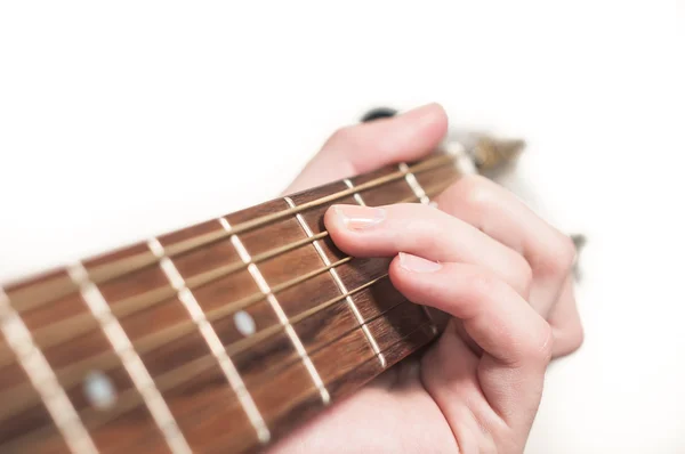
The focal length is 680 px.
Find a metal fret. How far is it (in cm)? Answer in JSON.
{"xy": [210, 339], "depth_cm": 14.1}
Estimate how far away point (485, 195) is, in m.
0.209
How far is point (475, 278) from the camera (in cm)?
17.2
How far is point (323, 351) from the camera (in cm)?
15.7
